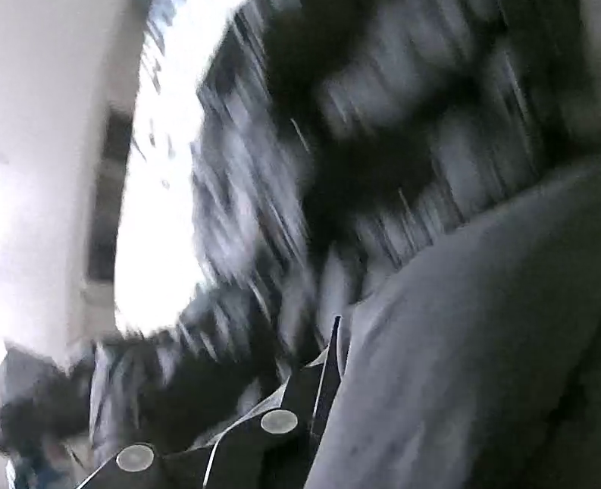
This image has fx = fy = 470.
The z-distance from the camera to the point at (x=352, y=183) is 292 millimetres.
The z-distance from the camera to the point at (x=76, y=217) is 1764 millimetres.
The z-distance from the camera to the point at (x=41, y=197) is 1667 millimetres.
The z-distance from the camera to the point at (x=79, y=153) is 1770 millimetres.
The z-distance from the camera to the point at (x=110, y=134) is 1864 millimetres.
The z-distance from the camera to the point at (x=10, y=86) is 1585 millimetres.
